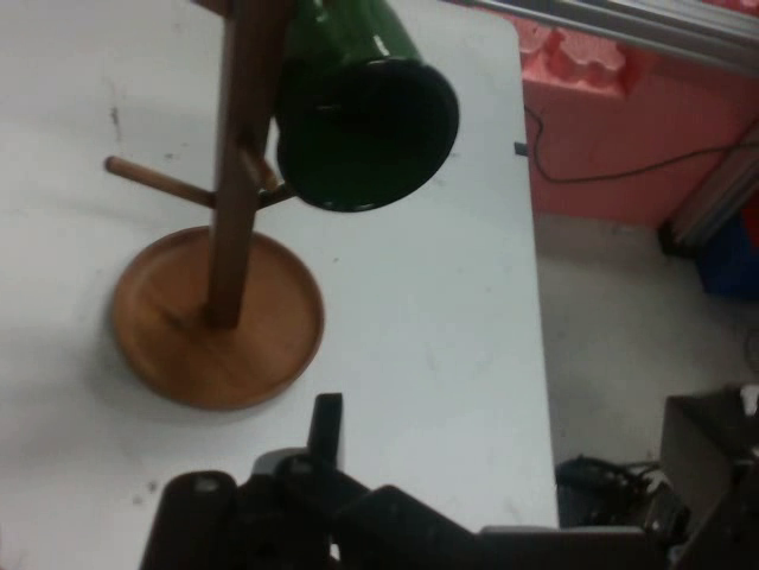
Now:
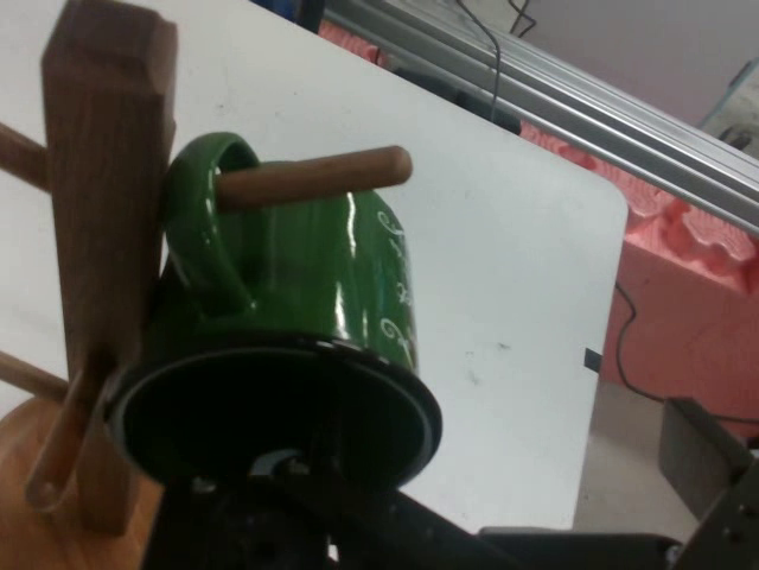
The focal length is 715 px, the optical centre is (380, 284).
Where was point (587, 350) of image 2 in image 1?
[516, 143]
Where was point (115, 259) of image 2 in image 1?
[264, 56]
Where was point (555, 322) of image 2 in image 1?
[487, 129]
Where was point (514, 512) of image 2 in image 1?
[494, 260]
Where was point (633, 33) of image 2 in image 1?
out of view
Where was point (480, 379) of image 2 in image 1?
[445, 181]
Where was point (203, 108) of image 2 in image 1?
[162, 25]
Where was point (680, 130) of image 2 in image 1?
out of view
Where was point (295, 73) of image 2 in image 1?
out of view
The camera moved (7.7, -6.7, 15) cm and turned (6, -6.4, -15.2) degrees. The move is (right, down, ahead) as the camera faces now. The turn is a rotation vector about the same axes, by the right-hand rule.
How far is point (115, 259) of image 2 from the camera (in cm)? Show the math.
In image 1: (264, 56)
Lens distortion: small
Corrected for the turn = (264, 56) rotated by (-6, 6.4, 15.2) degrees = (398, 126)
Parallax in x = 398 - 115 = 283 px
Pixels from centre = 398 - 380 = 18 px
Depth = (focal length · move right - pixels from centre · move ahead) / parallax = (715 · 7.7 - 18 · 15) / 283 = (5505.5 - 270) / 283 = 5235.5 / 283 = 18.5 cm
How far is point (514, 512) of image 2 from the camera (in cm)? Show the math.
In image 1: (494, 260)
Lens distortion: small
Corrected for the turn = (494, 260) rotated by (-6, 6.4, 15.2) degrees = (570, 377)
Parallax in y = 377 - 512 = -135 px
Pixels from centre = 377 - 284 = 93 px
Depth = (focal length · move down - pixels from centre · move ahead) / parallax = (715 · (-6.7) - 93 · 15) / (-135) = (-4790.5 - 1395) / (-135) = -6185.5 / (-135) = 45.8 cm
